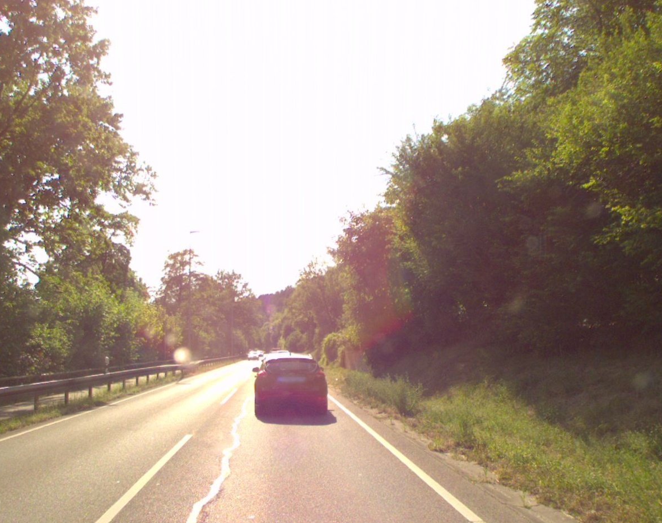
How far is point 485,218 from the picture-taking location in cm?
1448

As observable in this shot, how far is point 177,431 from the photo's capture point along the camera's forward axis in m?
9.68

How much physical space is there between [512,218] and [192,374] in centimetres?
2529

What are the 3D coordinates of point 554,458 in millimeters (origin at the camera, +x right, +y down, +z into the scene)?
(2680, 2377, 6661)

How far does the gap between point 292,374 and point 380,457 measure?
16.0 ft

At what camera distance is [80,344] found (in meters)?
24.8

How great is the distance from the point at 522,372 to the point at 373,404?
4.05 metres

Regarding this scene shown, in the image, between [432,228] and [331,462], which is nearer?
[331,462]

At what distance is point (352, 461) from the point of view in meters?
7.20

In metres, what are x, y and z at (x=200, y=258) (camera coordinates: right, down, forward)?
(-16.34, -0.28, 66.45)

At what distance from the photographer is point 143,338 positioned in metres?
36.1

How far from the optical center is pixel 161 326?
4281 cm

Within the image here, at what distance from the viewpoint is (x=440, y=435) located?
29.8ft

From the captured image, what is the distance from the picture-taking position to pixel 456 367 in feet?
54.8

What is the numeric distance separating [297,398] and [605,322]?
6832mm

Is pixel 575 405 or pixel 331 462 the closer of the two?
pixel 331 462

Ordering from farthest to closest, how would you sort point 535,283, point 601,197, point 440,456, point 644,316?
point 535,283
point 644,316
point 601,197
point 440,456

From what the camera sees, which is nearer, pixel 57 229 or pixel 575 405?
pixel 575 405

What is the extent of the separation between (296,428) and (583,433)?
4894 mm

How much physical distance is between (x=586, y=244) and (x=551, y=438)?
317 cm

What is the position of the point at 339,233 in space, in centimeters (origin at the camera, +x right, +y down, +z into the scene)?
(25, -119, 2572)

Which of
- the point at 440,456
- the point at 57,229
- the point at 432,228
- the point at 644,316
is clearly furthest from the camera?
the point at 57,229

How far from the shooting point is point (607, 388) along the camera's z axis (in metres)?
9.13
